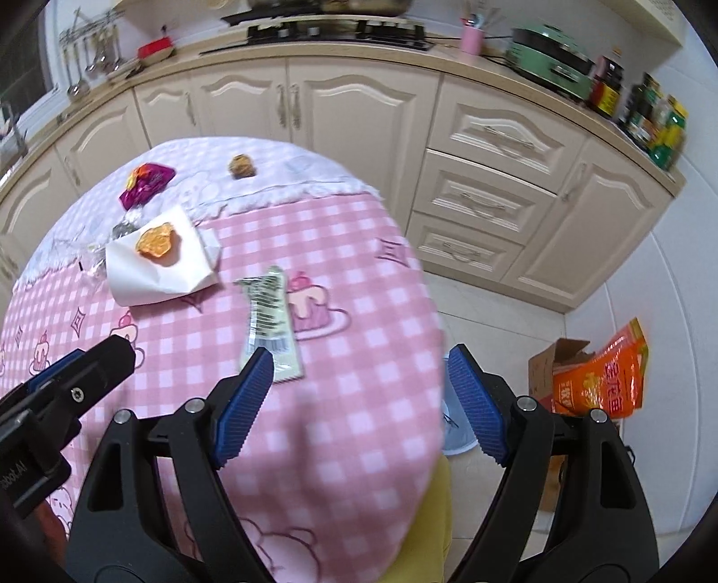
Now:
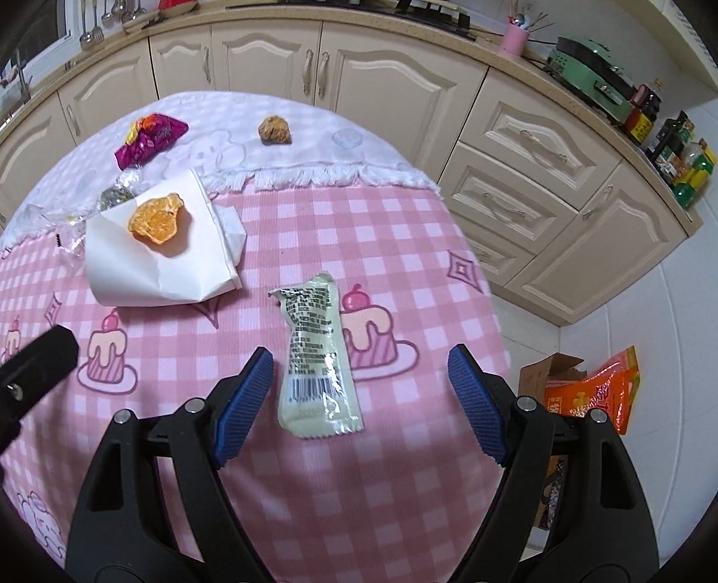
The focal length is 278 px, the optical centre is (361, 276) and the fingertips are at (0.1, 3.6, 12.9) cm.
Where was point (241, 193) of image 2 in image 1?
[218, 218]
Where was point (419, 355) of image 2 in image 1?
[350, 319]
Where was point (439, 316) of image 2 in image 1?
[367, 288]
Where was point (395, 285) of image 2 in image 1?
[331, 269]
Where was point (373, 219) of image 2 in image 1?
[317, 223]
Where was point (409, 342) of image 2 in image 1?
[341, 309]
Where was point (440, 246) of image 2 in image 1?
[371, 236]
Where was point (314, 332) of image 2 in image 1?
[266, 306]
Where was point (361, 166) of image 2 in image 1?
[308, 184]
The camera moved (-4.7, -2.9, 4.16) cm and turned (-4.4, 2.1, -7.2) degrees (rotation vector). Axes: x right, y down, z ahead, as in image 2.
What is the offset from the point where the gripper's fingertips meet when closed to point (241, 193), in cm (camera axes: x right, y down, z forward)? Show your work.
Match in image 1: (218, 218)
Lens distortion: too large to triangulate
Depth ≈ 17.7 cm
Right of the camera ≈ -8.4 cm
Down from the camera ≈ -5.8 cm
Offset = (right, down, depth) - fingertips = (-8.4, -5.8, 17.7) - (0.1, 3.6, 12.9) = (-8.5, -9.4, 4.8) cm
Is that point where the fingertips would close? no
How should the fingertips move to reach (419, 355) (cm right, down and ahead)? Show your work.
Match in image 1: (350, 319)
Lens distortion: small
With the camera's turn undone = (350, 319) rotated by (4.4, -2.1, 7.2) degrees = (336, 295)
Shift in x = 336 - 419 = -83 px
Pixels from centre = 336 - 361 = -25 px
Depth = (focal length · move right - pixels from centre · move ahead) / shift = (278 · (-4.7) - (-25) · 4.16) / (-83) = (-1306.6 - (-104)) / (-83) = -1202.6 / (-83) = 14.5 cm
Right of the camera ≈ 3.2 cm
Down from the camera ≈ 4.4 cm
Offset = (right, down, depth) - fingertips = (3.2, 4.4, 14.5) - (0.1, 3.6, 12.9) = (3.1, 0.8, 1.6) cm
Is that point where the fingertips would close? maybe
